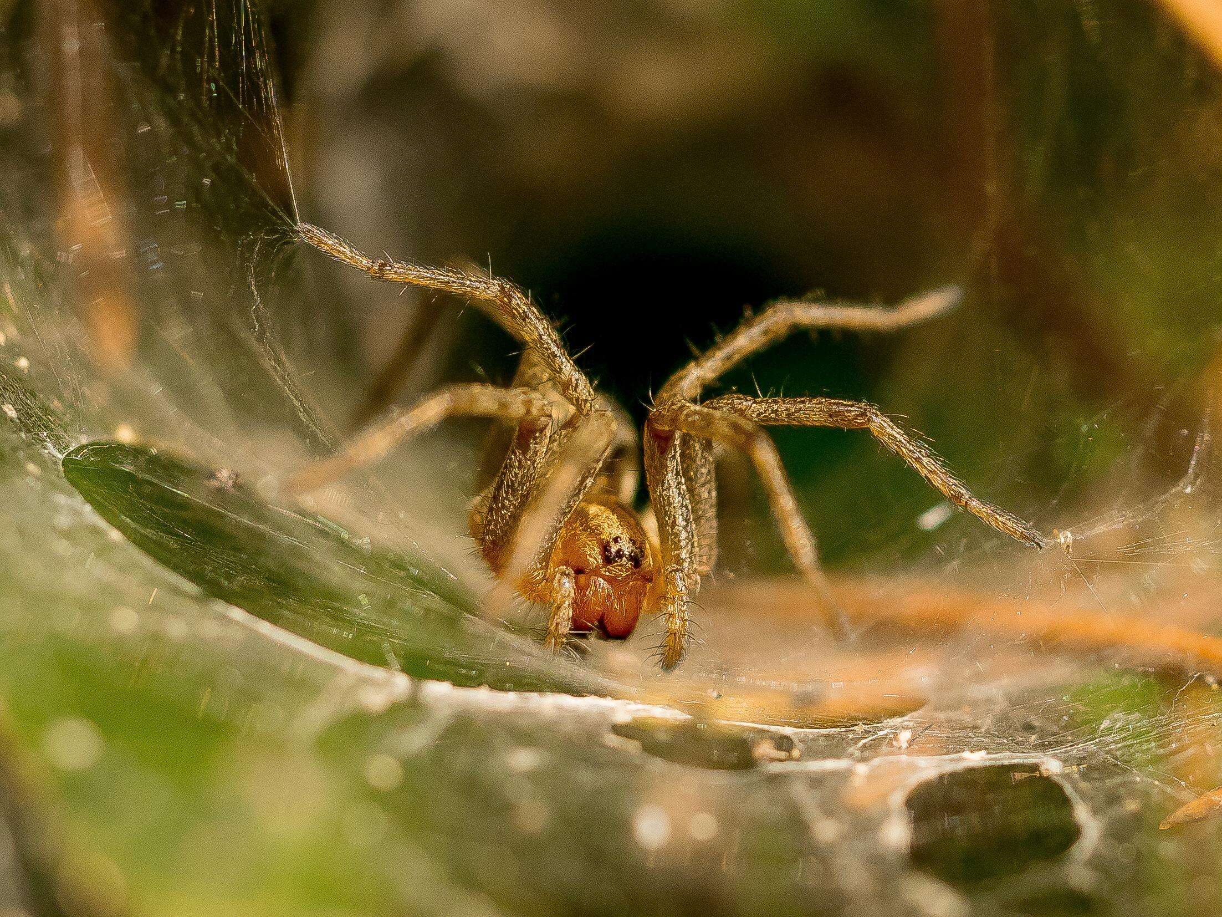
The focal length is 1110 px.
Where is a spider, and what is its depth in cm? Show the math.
Location: (595, 456)
Edges: (296, 474), (1047, 542)
Size in pixels = √((1047 - 296)² + (542 - 474)²) = 754 px
Real size ≈ 2.7 cm
Depth = focal length · real size / size in pixels = 1110 · 2.7 / 754 = 4.0 cm
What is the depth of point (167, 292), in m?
0.04
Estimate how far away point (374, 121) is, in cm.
4.9
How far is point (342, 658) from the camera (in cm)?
3.0
